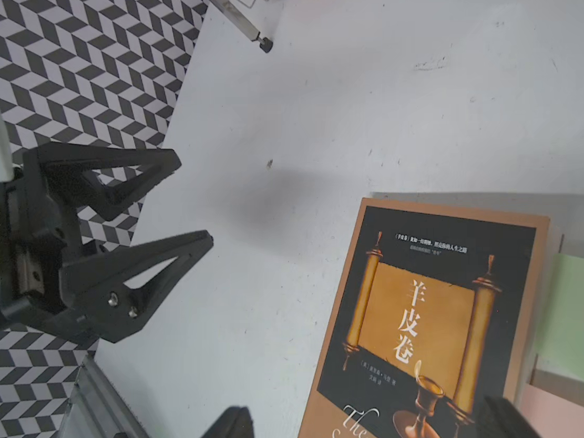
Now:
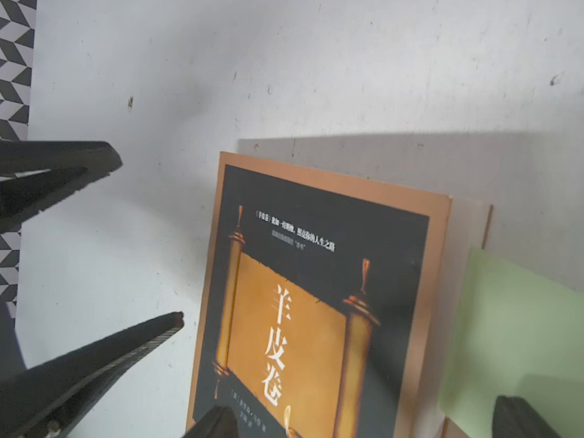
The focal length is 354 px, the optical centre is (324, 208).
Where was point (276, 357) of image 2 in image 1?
[409, 329]
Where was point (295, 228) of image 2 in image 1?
[432, 242]
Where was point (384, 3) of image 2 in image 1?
[489, 119]
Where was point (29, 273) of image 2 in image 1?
hidden
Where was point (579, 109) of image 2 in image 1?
out of view
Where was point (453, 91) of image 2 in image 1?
[537, 170]
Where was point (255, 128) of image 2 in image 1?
[386, 185]
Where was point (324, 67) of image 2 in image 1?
[444, 151]
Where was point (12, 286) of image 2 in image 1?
hidden
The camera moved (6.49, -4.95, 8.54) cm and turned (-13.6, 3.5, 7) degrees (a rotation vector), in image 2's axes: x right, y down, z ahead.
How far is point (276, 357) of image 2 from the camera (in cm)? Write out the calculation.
Match in image 1: (409, 329)
Lens distortion: small, but non-square pixels can throw off triangulation
Depth ≈ 15.5 cm
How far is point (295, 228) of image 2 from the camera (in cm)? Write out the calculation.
Match in image 1: (432, 242)
Lens distortion: small
Without the rotation = (432, 242) rotated by (13.6, -3.5, -7) degrees = (408, 146)
Shift in x = 408 - 295 = 113 px
Pixels from centre = 408 - 324 = 84 px
Depth = (focal length × move right - pixels from centre × move ahead) / shift = (354 × 6.49 - 84 × 8.54) / 113 = (2297.46 - 717.36) / 113 = 1580.1 / 113 = 14.0 cm
